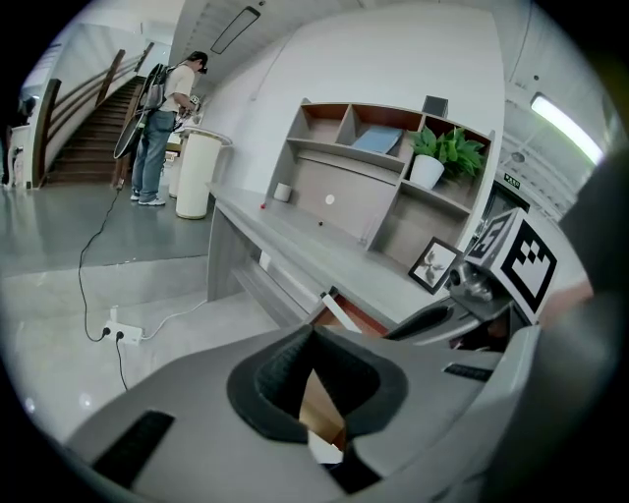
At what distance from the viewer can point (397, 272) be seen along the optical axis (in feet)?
1.371

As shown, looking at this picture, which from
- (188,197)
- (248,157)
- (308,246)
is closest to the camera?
(308,246)

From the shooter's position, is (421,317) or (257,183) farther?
(257,183)

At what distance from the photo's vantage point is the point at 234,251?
2.584 ft

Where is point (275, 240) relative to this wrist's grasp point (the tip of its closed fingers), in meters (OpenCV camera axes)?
(-0.085, -0.068, 0.195)

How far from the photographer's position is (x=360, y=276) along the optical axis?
11.28 inches

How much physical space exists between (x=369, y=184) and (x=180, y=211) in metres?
1.462

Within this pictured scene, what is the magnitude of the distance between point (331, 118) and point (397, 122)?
14.37 inches

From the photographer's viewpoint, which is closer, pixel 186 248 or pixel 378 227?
pixel 378 227

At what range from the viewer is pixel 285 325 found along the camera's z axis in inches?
23.67

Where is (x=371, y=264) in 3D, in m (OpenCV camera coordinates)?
(0.159, 0.048, 0.383)

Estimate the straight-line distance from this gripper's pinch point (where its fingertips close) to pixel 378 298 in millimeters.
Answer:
164

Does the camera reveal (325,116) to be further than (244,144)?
No

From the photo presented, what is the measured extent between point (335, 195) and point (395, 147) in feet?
1.157

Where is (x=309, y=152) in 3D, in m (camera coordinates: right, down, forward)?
(-0.017, -0.531, 0.750)

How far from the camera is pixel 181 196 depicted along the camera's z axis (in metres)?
0.987

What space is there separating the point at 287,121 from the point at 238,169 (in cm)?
69.0

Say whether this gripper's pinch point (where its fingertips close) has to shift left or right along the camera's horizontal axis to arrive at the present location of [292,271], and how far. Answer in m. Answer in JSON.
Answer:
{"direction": "left", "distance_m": 0.054}

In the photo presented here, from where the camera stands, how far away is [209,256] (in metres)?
0.680

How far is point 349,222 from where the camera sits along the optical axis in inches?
26.82

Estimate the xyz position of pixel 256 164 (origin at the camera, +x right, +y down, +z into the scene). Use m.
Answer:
(-0.465, -0.686, 1.094)

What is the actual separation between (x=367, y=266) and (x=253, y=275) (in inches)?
26.37

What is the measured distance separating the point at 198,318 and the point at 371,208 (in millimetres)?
1086

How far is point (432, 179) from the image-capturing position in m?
0.374

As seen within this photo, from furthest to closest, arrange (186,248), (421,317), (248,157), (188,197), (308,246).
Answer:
(248,157)
(188,197)
(186,248)
(308,246)
(421,317)

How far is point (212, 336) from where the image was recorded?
0.632m

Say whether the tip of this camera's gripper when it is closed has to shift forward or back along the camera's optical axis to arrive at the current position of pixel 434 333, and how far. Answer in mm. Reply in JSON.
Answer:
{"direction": "back", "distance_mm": 20}
